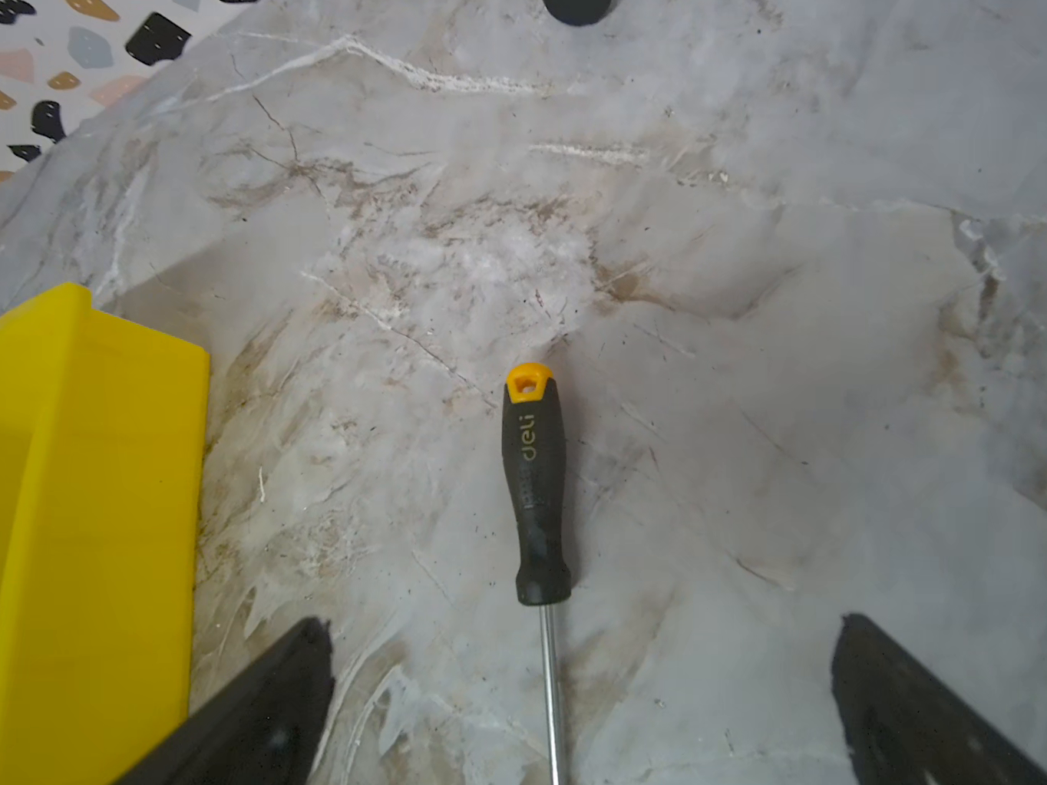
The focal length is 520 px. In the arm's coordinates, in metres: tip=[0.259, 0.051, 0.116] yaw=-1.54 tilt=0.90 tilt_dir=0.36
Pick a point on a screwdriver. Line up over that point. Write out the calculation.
Screwdriver: at (530, 390)
Where the gripper would land: (687, 602)
Offset right in the image ≈ -0.054 m
Offset up in the image ≈ 0.074 m
Image right, in the arm's axes = (cos(yaw), sin(yaw)) = (cos(-1.54), sin(-1.54)) = (0.031, -1.000)
Image up, in the arm's axes = (-sin(yaw), cos(yaw)) = (1.000, 0.031)
Move = offset right × image right + offset up × image up = -0.054 × (0.031, -1.000) + 0.074 × (1.000, 0.031) = (0.072, 0.056) m
New position = tip + move = (0.259, 0.051) + (0.072, 0.056) = (0.331, 0.107) m
Distance to move = √(0.072² + 0.056²) = 0.091 m
Lined up before moving (within 0.02 m)? 0.091 ≥ 0.02, so no
